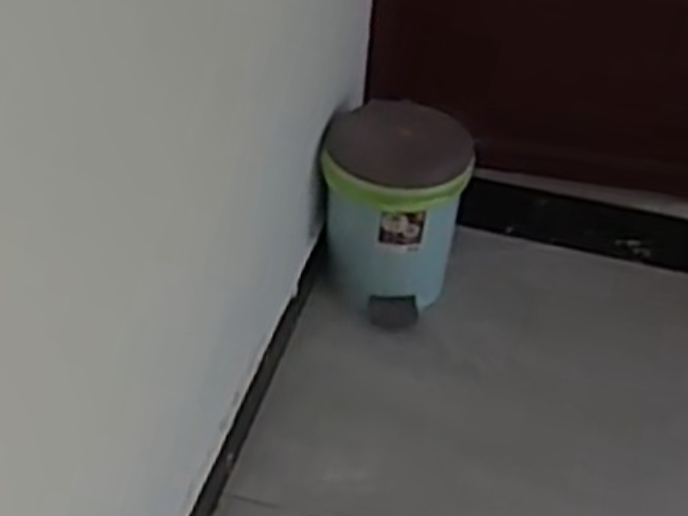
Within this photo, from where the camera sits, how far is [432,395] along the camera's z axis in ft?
6.355

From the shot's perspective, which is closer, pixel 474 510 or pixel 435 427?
pixel 474 510

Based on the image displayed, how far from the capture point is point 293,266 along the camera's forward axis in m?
1.940

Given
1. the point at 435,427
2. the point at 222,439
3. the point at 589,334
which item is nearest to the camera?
the point at 222,439

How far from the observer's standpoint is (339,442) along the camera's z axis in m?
1.827

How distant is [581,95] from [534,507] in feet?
2.692

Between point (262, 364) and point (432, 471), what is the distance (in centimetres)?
32.2

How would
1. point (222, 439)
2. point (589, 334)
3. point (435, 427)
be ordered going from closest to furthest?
point (222, 439) → point (435, 427) → point (589, 334)

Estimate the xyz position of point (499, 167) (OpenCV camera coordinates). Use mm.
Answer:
(311, -181, 2209)

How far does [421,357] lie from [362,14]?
2.108ft

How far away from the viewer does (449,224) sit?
6.454 feet

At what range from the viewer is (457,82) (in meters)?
2.146

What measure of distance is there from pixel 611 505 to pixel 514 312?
0.467 meters

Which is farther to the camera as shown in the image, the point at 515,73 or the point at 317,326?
the point at 515,73

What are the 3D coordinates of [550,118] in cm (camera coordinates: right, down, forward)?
(40.3, -27.2, 215.5)

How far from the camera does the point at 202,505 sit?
62.77 inches

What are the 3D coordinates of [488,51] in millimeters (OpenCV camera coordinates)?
(278, -397, 2116)

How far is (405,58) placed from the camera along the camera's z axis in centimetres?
212.8

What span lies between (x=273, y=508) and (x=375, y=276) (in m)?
0.455

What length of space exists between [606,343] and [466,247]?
0.327 metres

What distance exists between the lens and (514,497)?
174.6 centimetres

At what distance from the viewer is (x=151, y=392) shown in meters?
1.575

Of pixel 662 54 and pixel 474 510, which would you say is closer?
pixel 474 510
